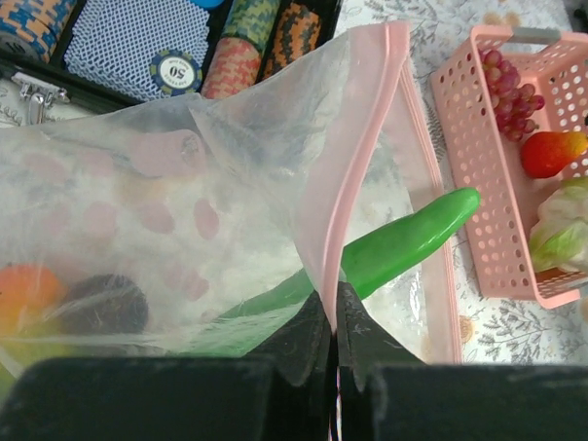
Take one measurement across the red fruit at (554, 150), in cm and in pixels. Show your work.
Actual size ~ 5.2 cm
Opposite edges: (554, 131), (554, 175)
Size in pixels = 175 - 131 = 44 px
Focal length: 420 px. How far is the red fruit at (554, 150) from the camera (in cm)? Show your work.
Distance = focal length * actual size / size in pixels = 420 * 5.2 / 44 = 49.6 cm
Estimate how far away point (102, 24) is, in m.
0.324
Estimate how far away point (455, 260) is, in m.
0.471
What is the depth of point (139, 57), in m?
0.332
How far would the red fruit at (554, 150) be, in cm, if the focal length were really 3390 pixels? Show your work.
Distance = focal length * actual size / size in pixels = 3390 * 5.2 / 44 = 400.6 cm
